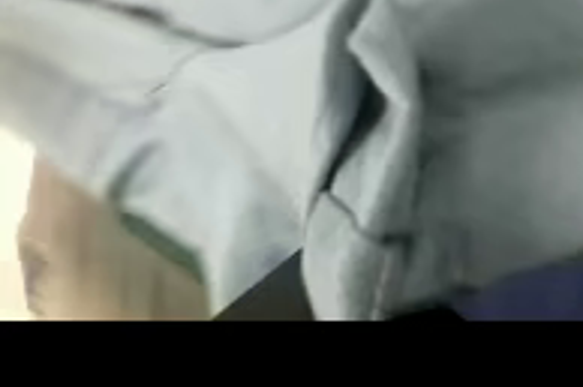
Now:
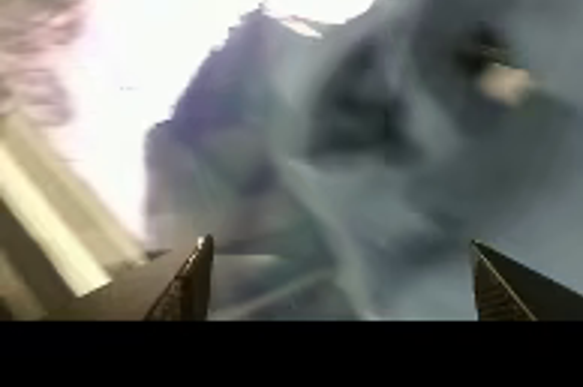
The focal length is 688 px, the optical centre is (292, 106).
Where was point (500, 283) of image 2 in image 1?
on the gripper
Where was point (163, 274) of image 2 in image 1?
on the gripper
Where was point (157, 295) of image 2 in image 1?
on the gripper
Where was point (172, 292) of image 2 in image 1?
on the gripper
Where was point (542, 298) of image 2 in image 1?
on the gripper
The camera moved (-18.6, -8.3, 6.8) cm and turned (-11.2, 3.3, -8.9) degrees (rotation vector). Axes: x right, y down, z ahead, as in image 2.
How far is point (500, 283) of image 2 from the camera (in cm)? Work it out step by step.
In image 1: it moves with the camera, so can't triangulate
Depth by eye: about 16.4 cm
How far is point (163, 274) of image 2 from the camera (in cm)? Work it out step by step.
In image 1: it moves with the camera, so can't triangulate
Depth by eye: about 16.1 cm
